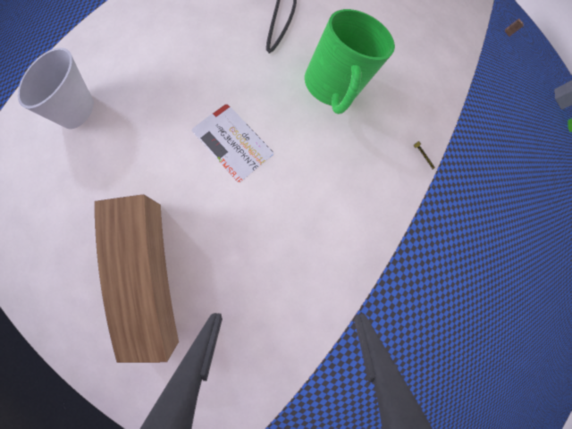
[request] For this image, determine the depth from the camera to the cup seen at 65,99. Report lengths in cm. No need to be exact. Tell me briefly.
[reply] 20 cm from the camera.
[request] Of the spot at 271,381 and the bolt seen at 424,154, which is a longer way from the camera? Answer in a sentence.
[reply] The bolt seen at 424,154 is more distant.
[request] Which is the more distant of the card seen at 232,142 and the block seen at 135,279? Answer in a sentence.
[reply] I'd go with the card.
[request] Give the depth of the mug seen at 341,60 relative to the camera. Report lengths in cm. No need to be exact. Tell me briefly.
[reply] Estimated at 24 cm.
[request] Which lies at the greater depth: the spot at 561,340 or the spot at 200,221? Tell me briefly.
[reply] Looks like the spot at 561,340.
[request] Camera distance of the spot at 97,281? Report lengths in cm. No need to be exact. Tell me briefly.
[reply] 25 cm from the camera.
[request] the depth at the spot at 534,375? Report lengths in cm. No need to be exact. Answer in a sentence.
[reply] It's 112 cm away.
